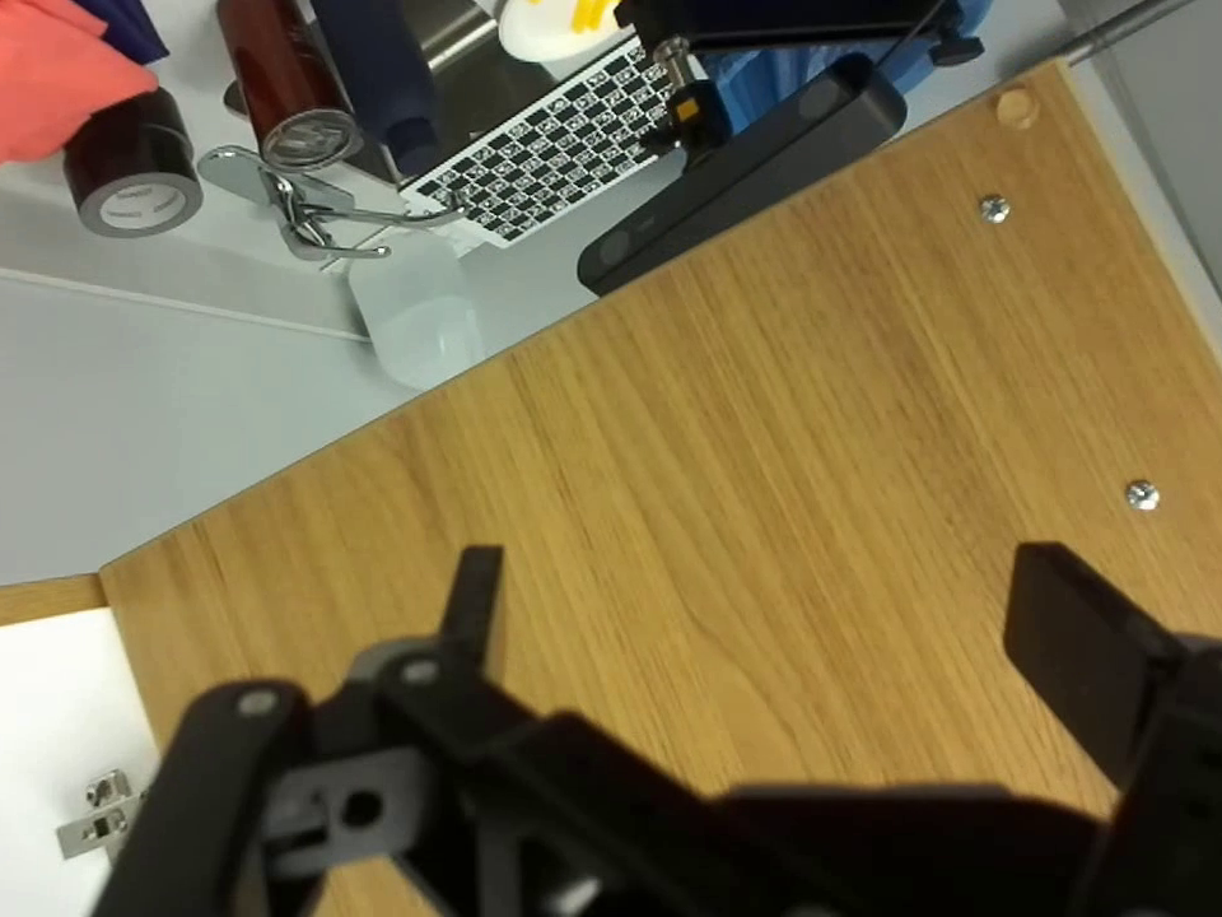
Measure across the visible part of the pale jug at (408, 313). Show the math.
Physical size ≈ 16.9 cm
Endpoints: (368, 330), (472, 288)
Size in the image = √((472 − 368)² + (330 − 288)²) = 112 px
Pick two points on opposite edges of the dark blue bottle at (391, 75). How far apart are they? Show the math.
Physical size ≈ 8.8 cm
Endpoints: (348, 94), (427, 61)
Size in the image = √((427 − 348)² + (94 − 61)²) = 86 px
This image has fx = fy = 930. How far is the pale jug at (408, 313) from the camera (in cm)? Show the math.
Distance = focal length × physical size / size in the image = 930 × 16.9 / 112 = 140.3 cm
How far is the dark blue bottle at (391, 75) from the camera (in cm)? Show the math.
Distance = focal length × physical size / size in the image = 930 × 8.8 / 86 = 95.2 cm
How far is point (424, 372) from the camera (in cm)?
143.8
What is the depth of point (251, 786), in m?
0.094
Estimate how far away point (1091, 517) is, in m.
0.276
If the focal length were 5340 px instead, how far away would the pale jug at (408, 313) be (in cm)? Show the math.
Distance = focal length × physical size / size in the image = 5340 × 16.9 / 112 = 805.8 cm
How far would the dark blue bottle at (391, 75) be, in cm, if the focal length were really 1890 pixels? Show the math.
Distance = focal length × physical size / size in the image = 1890 × 8.8 / 86 = 193.4 cm
